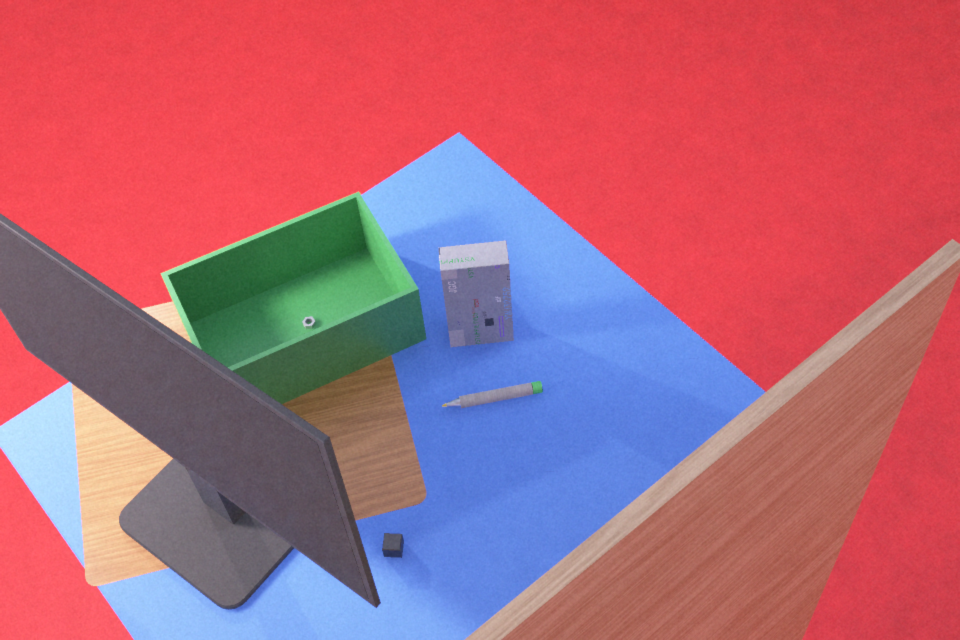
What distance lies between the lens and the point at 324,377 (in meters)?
1.709

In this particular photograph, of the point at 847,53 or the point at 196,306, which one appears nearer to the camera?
the point at 196,306

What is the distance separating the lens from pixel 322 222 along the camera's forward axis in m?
1.768

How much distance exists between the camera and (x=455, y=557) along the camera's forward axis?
5.122ft

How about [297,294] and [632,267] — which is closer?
[297,294]

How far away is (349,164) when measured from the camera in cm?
305.4

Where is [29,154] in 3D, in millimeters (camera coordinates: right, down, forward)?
(-1145, -421, 3135)

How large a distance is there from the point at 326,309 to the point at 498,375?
0.909 ft

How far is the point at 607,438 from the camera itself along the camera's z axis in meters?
1.648

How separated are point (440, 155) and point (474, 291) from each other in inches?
15.44

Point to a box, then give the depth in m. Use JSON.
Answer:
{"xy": [477, 293], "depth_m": 1.649}

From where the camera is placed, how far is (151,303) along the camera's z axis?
2837 millimetres

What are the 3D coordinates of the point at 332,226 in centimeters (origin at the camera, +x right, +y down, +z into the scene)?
(-21.3, -13.5, 178.4)

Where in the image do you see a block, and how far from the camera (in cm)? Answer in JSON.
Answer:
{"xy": [393, 545], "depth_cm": 155.0}

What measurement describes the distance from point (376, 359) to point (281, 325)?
156 mm

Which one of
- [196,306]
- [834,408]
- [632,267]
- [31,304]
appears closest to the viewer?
[834,408]

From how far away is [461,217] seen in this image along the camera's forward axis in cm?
188.5

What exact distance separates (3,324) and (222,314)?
49.26 inches

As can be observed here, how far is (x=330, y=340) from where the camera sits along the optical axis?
65.04 inches
